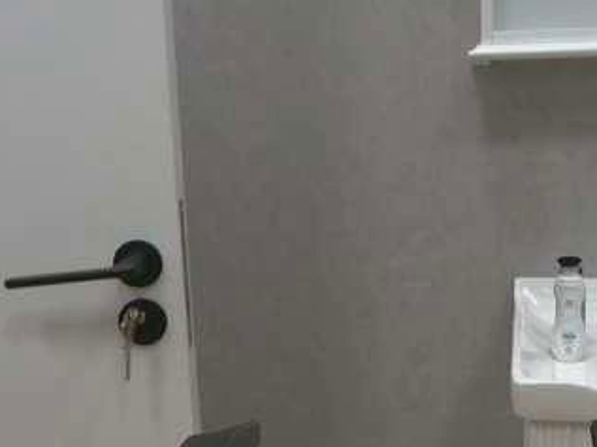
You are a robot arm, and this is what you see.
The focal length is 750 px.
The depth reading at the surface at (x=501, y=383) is 4 feet.
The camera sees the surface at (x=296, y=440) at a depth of 5 feet.
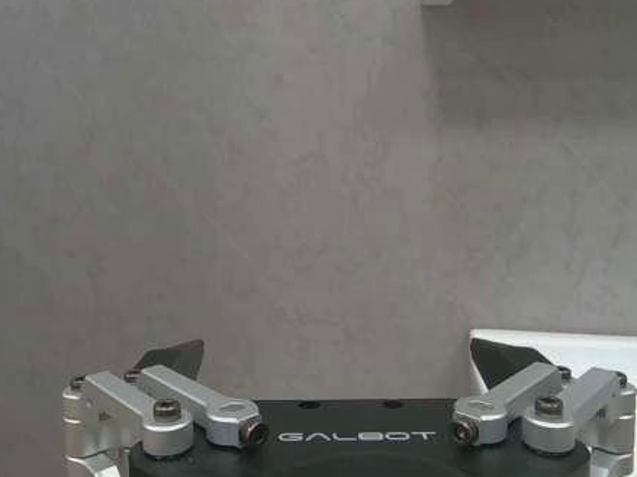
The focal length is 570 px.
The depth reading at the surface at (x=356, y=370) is 2 feet.
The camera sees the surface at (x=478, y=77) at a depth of 2 feet.
